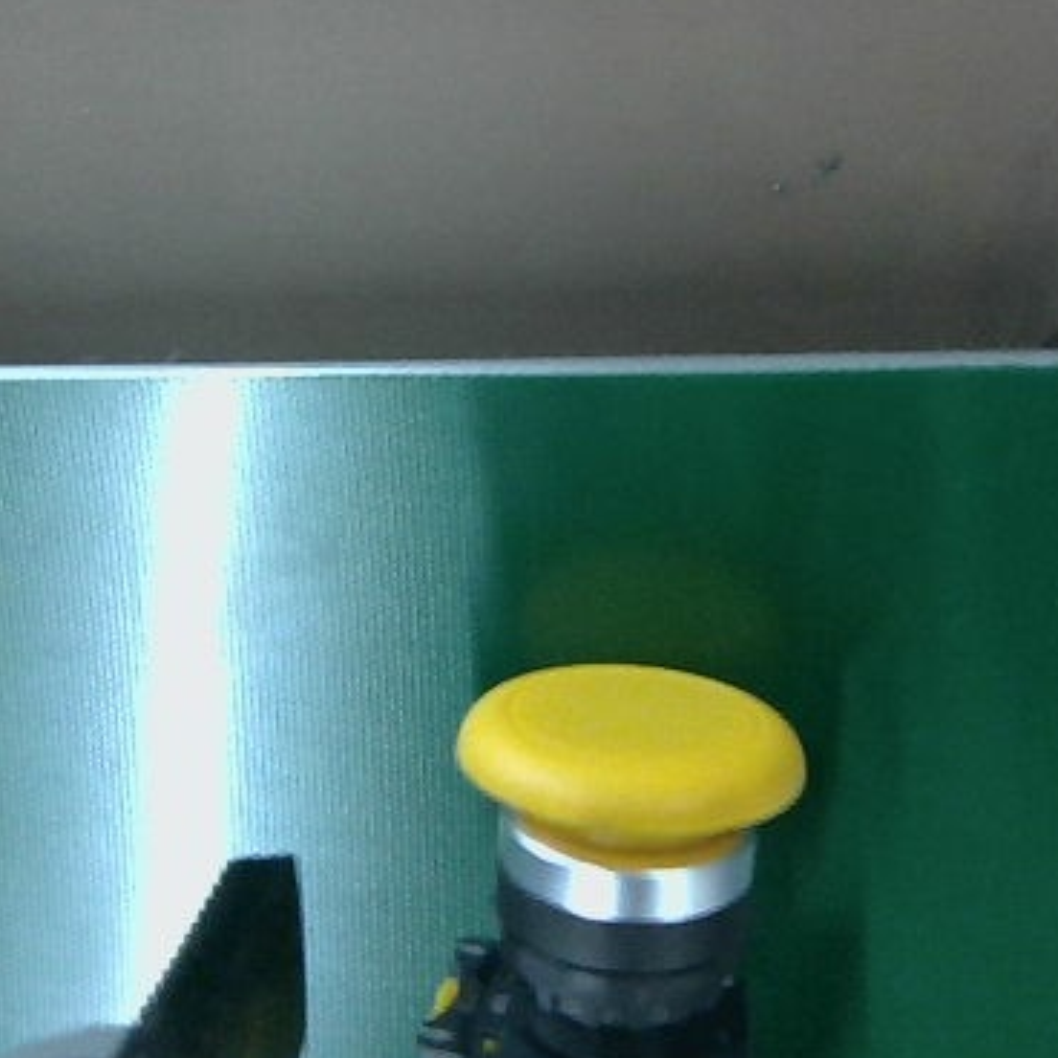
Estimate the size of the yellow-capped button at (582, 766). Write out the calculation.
True span ≈ 4.1 cm
Opposite edges: (461, 766), (803, 766)
Span in pixels = 803 - 461 = 342 px
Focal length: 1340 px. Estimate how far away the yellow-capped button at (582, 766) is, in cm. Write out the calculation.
Depth = focal length · true span / span in pixels = 1340 · 4.1 / 342 = 16.1 cm
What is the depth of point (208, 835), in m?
0.180
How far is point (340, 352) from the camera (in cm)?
24.5
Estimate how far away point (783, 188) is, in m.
0.235
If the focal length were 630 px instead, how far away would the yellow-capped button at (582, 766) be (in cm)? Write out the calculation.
Depth = focal length · true span / span in pixels = 630 · 4.1 / 342 = 7.6 cm
